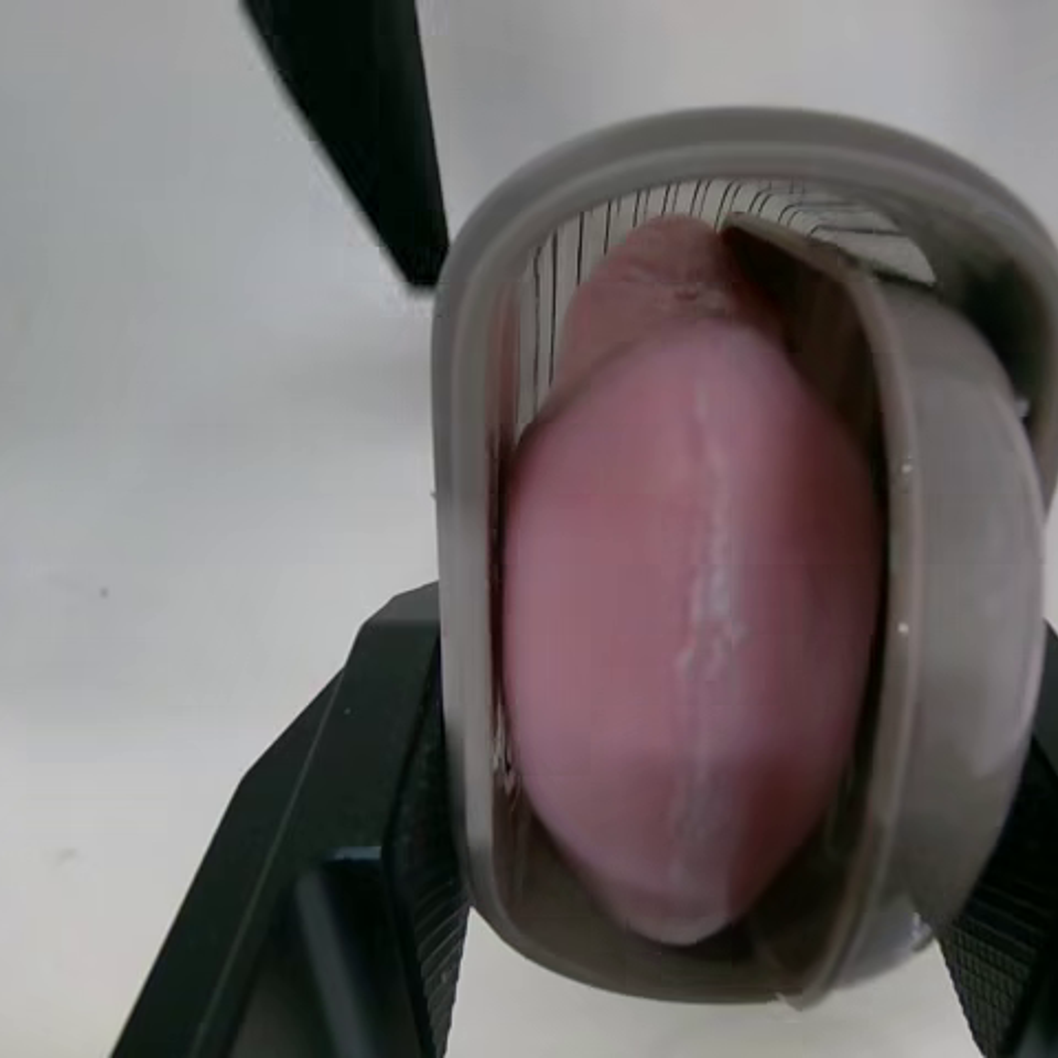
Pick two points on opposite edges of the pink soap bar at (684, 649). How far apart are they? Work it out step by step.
Physical size ≈ 5.5 cm
Edge pixels: (671, 944), (704, 224)
Apparent size = √((704 − 671)² + (944 − 224)²) = 721 px
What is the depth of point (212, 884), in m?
0.06
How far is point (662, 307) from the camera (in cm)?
6.3
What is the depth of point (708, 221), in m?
0.07
